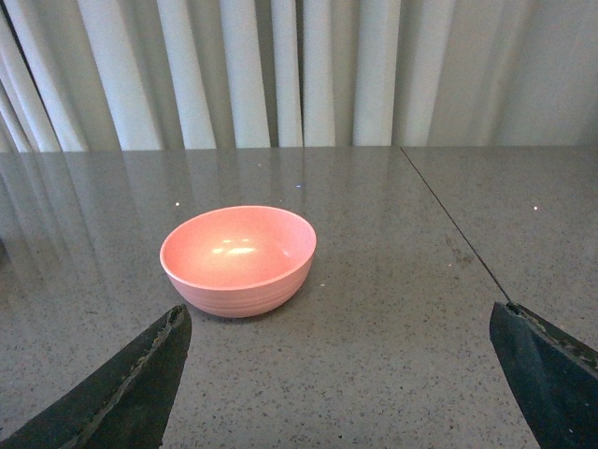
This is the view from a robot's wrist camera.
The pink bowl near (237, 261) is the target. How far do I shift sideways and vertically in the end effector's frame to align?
left 0.072 m, down 0.149 m
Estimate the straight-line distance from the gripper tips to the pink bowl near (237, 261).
about 0.288 m
